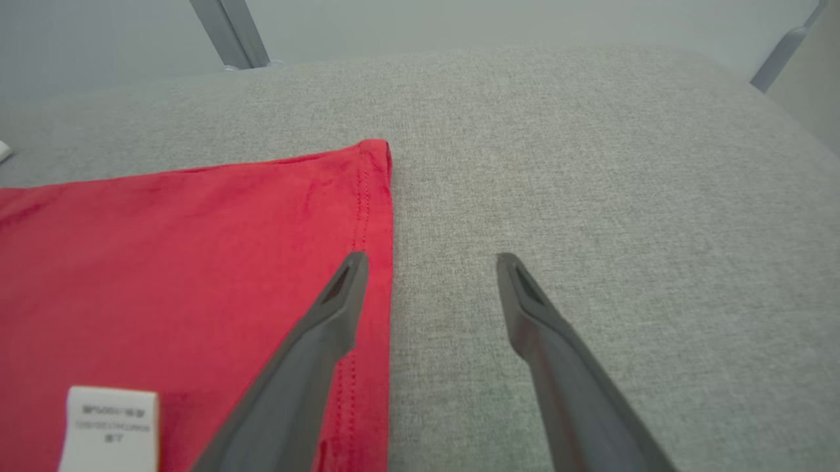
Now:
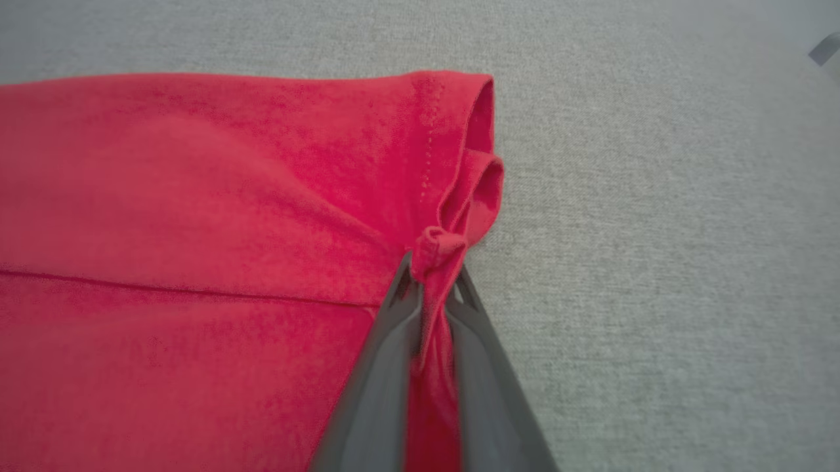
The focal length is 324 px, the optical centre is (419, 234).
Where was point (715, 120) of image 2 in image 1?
[643, 218]
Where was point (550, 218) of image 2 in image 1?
[460, 388]
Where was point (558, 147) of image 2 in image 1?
[469, 292]
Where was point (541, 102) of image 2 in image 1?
[454, 237]
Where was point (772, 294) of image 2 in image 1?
[713, 439]
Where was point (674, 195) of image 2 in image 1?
[597, 329]
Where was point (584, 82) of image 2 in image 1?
[499, 202]
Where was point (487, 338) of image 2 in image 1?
on the gripper
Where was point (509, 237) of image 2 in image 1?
[416, 421]
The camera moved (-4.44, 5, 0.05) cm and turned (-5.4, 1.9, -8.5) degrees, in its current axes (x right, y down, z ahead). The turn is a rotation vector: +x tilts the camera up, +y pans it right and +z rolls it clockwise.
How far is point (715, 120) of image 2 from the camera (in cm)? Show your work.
In image 1: (643, 218)
Lens distortion: too large to triangulate
Depth ≈ 15.5 cm
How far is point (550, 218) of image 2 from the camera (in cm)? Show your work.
In image 1: (460, 388)
Lens distortion: small
With the camera's turn undone = (460, 388) rotated by (5.4, -1.9, 8.5) degrees = (428, 355)
Parallax in y = 355 − 218 = 137 px
Pixels from centre = 355 − 234 = 121 px
Depth = (focal length × move down − pixels from centre × move ahead) ÷ parallax = (324 × 5 − 121 × 0.05) ÷ 137 = (1620 − 6.05) ÷ 137 = 1613.95 ÷ 137 = 11.8 cm
